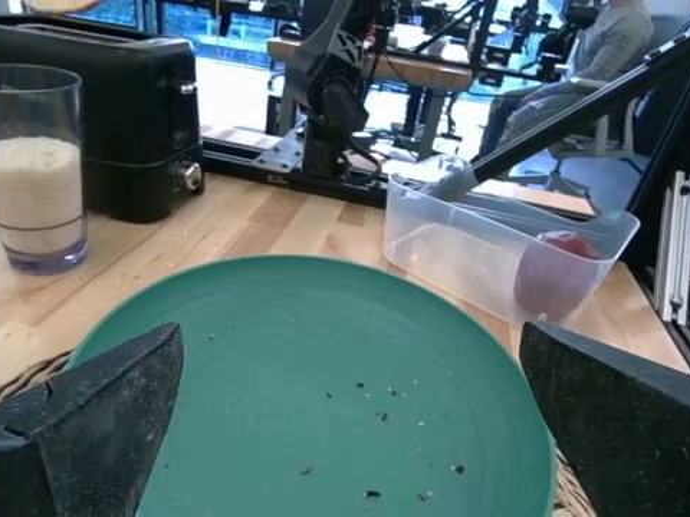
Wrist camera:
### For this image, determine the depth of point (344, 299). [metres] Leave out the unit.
0.350

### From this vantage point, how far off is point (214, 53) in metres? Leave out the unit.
4.379

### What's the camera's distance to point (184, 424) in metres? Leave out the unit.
0.253

